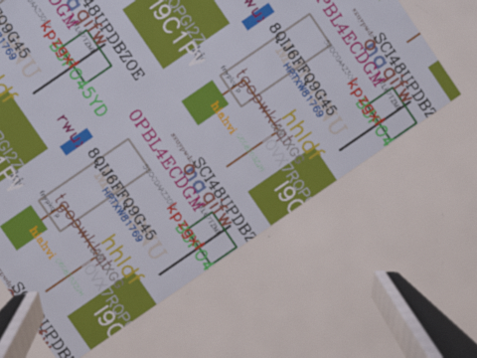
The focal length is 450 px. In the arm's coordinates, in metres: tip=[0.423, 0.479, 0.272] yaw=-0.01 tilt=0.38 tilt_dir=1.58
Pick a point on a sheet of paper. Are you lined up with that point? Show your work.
Sheet of paper: pixel (150, 134)
Where the gripper would land: (210, 216)
Offset right in the picture ≈ -0.034 m
Offset up in the picture ≈ 0.053 m
Picture right, in the arm's axes = (cos(yaw), sin(yaw)) = (cos(-0.01), sin(-0.01)) = (1.000, -0.010)
Picture up, in the arm's axes = (-sin(yaw), cos(yaw)) = (0.010, 1.000)
Move = offset right × picture right + offset up × picture up = -0.034 × (1.000, -0.010) + 0.053 × (0.010, 1.000) = (-0.033, 0.053) m
Target = tip + move = (0.423, 0.479) + (-0.033, 0.053) = (0.390, 0.532) m
Length of the move = √((-0.033)² + 0.053²) = 0.062 m
Lined up (within 0.02 m)? 0.062 ≥ 0.02, so no
